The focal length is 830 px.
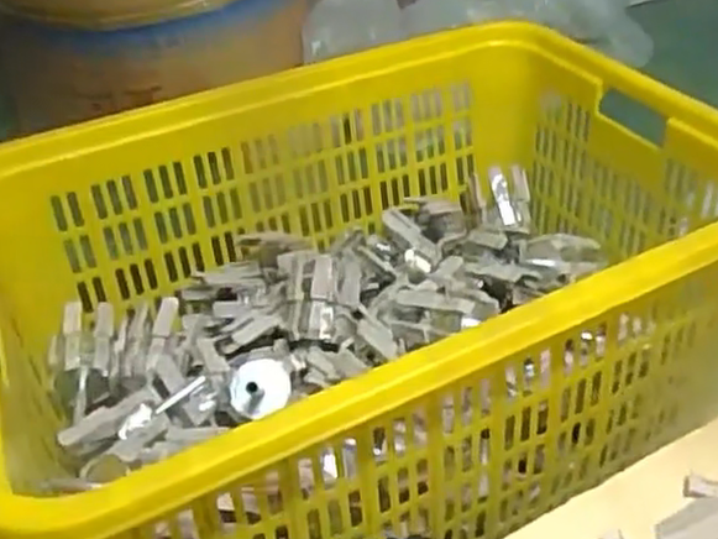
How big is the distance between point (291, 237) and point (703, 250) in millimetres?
561

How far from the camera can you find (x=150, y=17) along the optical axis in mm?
1417

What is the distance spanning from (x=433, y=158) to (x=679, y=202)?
358mm

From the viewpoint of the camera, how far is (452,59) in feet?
3.726

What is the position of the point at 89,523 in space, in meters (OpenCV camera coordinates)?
(-0.168, 0.157, 0.562)

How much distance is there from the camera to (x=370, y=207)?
1.210m

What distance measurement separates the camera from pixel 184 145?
3.409 ft

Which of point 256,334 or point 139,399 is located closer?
point 139,399

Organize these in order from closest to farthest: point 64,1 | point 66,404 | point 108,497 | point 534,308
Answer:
point 108,497, point 534,308, point 66,404, point 64,1

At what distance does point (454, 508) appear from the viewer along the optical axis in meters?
0.820

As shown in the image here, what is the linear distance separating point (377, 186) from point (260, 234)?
19.3 cm

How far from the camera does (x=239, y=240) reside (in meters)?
1.115

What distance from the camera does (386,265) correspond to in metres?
1.136

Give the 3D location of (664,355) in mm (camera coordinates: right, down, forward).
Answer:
(326, 90, 882)

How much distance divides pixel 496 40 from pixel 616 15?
91.1 centimetres

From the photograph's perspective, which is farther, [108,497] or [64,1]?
[64,1]

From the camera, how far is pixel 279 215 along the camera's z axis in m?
1.147

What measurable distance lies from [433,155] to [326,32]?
0.501m

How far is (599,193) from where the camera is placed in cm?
111.9

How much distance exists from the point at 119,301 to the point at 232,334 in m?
0.163

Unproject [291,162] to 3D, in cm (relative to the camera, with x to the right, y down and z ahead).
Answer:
(-9.1, -14.7, 111.8)

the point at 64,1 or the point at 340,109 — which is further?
the point at 64,1

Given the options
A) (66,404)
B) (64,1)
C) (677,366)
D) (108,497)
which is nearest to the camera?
(108,497)
